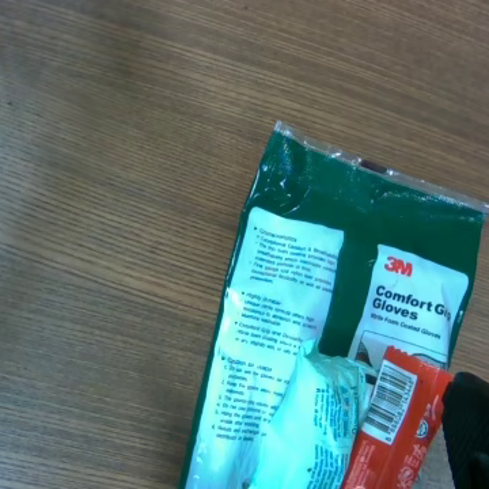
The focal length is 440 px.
How far apart sideways are the gripper tips and the red tube-like pack at [405, 414], and in what direction?
Answer: Something like 0.083 meters to the right.
vertical offset, wrist-cam image, gripper line to the red tube-like pack at [405, 414]
Answer: A correction of 0.075 meters down.
how far r the fingers from the green packet at [351, 276]
Answer: 0.154 meters.
Distance the end effector must still advance to draw level with the red tube-like pack at [405, 414]?
Answer: That'd be 0.066 meters.
